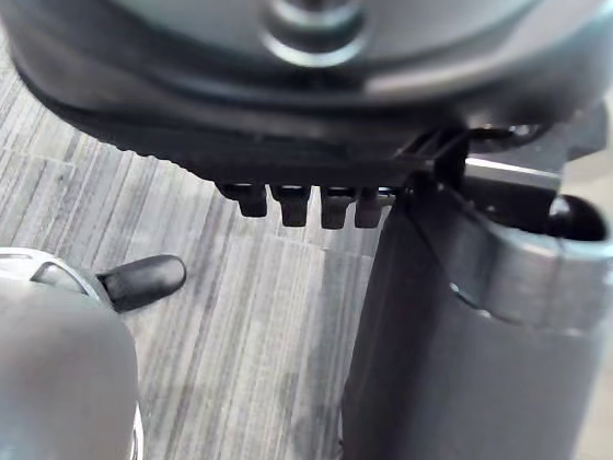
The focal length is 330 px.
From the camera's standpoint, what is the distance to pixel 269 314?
0.563 meters

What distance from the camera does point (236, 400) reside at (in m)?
0.527

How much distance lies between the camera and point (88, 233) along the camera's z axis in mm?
526

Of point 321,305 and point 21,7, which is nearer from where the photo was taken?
point 21,7

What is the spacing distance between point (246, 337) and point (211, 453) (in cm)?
17.9

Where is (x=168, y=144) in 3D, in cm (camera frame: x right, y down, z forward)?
(-2.7, -1.6, 6.5)

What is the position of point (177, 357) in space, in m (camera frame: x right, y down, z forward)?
(-0.203, 0.203, 0.521)

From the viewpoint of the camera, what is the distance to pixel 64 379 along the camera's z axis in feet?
0.432

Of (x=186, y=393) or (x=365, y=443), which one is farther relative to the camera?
(x=186, y=393)

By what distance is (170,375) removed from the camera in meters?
0.514

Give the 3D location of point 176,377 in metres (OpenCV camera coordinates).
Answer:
(-0.203, 0.232, 0.515)

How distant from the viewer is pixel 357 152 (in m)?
0.061

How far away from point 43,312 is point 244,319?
41.6cm

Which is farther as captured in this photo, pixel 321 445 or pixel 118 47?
pixel 321 445

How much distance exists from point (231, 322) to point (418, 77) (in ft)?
1.807

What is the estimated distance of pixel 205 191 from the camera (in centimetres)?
58.0

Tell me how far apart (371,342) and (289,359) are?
0.532 meters

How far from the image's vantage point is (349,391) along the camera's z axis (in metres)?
0.071

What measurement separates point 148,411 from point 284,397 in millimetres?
207

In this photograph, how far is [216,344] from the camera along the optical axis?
53.6 cm

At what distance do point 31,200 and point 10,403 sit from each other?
0.531m
